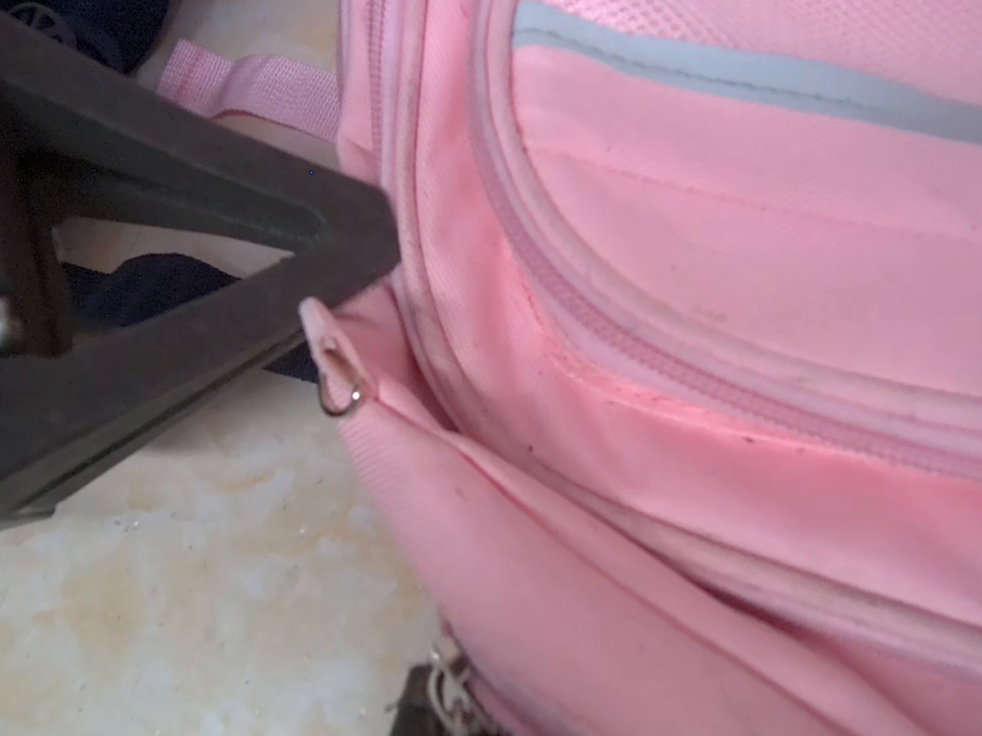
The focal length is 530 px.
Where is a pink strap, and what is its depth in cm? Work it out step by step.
Position in the image: (274, 88)
Edge pixels: (246, 113), (258, 54)
Apparent size = √((258 − 246)² + (113 − 54)²) = 60 px
True size ≈ 2.2 cm
Depth = focal length × true size / apparent size = 530 × 2.2 / 60 = 19.4 cm
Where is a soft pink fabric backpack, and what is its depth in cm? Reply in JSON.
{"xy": [766, 379], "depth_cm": 9.1}
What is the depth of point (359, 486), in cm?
15.4
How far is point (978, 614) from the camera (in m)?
0.085
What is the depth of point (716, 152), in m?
0.101
